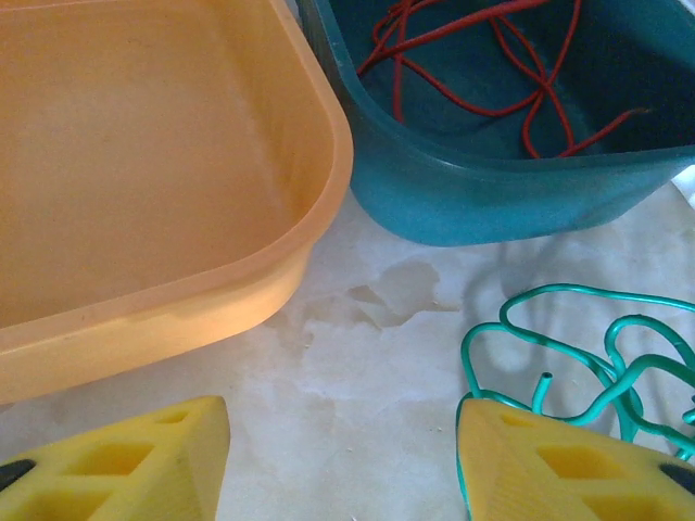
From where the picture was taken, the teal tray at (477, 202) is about 0.146 metres away.
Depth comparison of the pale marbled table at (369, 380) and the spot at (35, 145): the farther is the spot at (35, 145).
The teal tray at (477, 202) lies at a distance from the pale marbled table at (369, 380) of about 0.074 metres.
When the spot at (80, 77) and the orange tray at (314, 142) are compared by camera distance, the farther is the spot at (80, 77).
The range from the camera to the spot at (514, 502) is 0.066 metres.
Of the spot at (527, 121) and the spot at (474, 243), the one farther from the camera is the spot at (527, 121).
